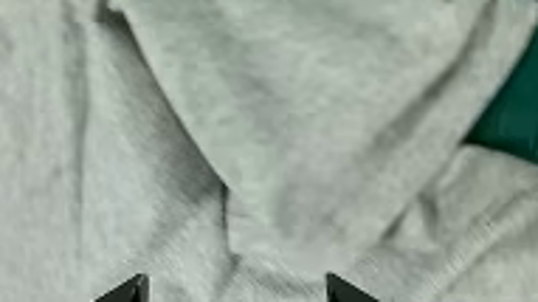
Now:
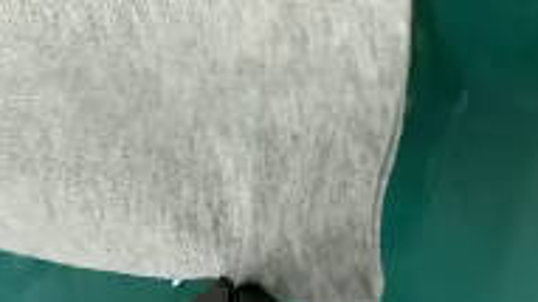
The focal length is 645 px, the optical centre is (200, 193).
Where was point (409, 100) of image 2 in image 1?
out of view
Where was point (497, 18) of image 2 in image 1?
out of view
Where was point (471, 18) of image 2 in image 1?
out of view
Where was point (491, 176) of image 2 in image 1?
out of view
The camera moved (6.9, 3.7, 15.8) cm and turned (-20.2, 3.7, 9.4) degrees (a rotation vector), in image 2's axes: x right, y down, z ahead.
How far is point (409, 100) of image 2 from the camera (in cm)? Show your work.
Same point in image 1: out of view, so can't triangulate
Depth ≈ 18.4 cm
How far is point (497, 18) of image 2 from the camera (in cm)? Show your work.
Same point in image 1: out of view, so can't triangulate
Depth ≈ 16.6 cm
